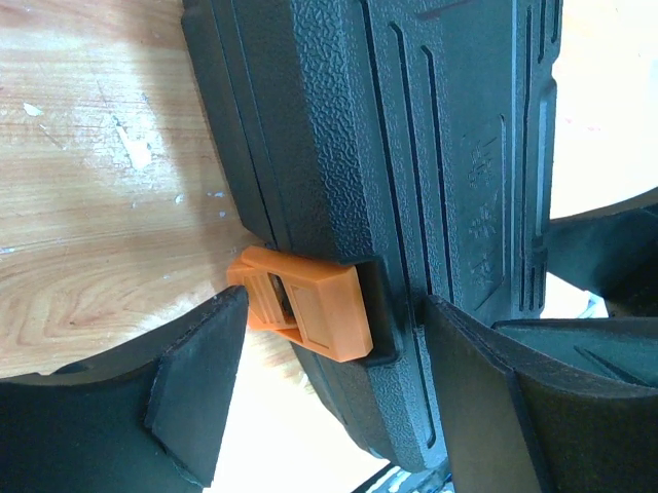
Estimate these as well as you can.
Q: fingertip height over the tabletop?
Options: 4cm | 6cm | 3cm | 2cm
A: 4cm
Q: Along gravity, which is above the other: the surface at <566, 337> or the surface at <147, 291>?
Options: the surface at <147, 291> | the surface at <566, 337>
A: the surface at <566, 337>
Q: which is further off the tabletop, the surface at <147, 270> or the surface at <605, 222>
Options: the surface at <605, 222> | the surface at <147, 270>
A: the surface at <605, 222>
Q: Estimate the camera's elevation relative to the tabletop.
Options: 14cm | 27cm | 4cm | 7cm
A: 14cm
